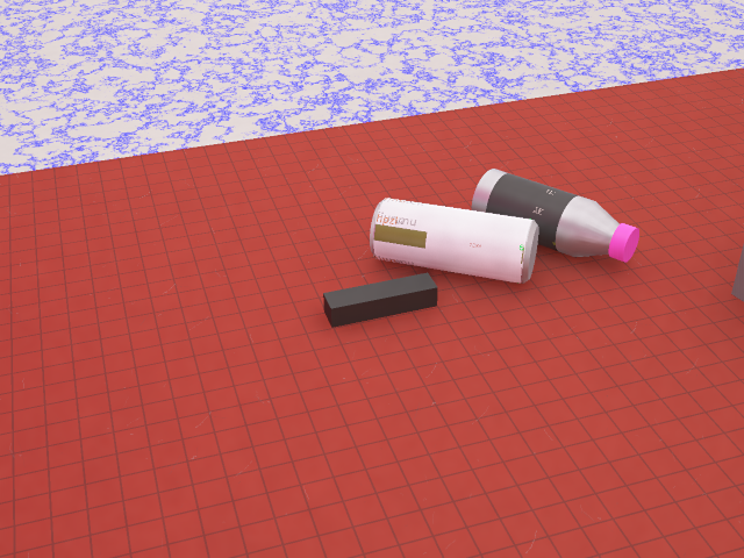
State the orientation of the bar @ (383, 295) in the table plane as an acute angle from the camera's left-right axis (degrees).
18°
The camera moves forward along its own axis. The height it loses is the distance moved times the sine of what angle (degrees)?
34°
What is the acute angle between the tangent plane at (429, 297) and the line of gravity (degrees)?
0°
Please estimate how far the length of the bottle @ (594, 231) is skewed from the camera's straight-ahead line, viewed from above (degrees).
52°
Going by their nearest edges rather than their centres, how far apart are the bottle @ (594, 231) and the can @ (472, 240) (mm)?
11 mm
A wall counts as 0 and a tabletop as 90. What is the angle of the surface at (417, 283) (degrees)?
90°
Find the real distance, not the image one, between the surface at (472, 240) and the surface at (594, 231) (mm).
106 mm
